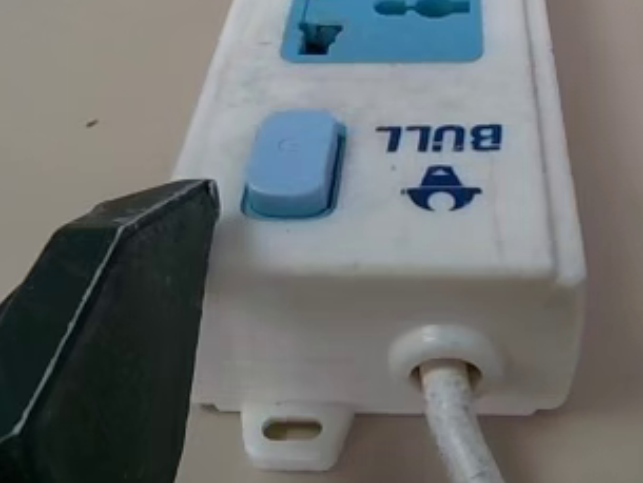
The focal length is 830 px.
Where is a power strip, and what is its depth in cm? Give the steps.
Position in the image: (376, 136)
Edge pixels: (185, 140), (559, 109)
Apparent size = √((559 - 185)² + (140 - 109)²) = 375 px
Real size ≈ 5.4 cm
Depth = focal length · real size / apparent size = 830 · 5.4 / 375 = 12.0 cm
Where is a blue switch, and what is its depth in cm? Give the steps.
Position in the image: (298, 146)
Edge pixels: (250, 157), (337, 172)
Apparent size = √((337 - 250)² + (172 - 157)²) = 88 px
Real size ≈ 1.1 cm
Depth = focal length · real size / apparent size = 830 · 1.1 / 88 = 10.4 cm
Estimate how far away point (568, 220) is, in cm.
10.6
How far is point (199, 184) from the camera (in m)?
0.10
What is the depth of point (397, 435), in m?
0.12
